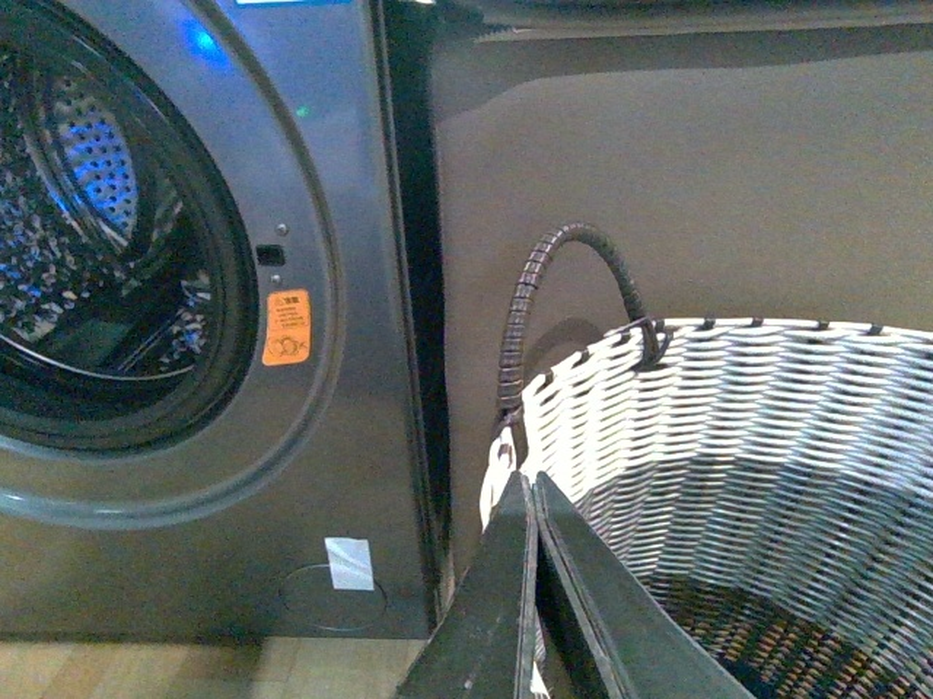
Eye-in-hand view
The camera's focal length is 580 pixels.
Q: How far across, left or right, is the woven basket at (729, 423) from the jaws?
A: 0.182m right
Q: fingertips to the woven basket at (729, 423), forward component along the gripper's axis only?
A: approx. 0.264m
